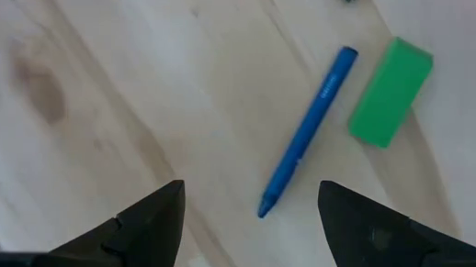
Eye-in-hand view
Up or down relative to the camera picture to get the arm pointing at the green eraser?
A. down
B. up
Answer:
B.
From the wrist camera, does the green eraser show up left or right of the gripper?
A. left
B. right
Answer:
B.
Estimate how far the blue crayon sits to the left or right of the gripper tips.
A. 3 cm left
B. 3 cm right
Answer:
B.
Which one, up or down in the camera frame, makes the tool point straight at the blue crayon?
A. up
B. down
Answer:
A.
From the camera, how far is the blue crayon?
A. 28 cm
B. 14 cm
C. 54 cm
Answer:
B.
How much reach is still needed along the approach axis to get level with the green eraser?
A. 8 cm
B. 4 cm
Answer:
B.
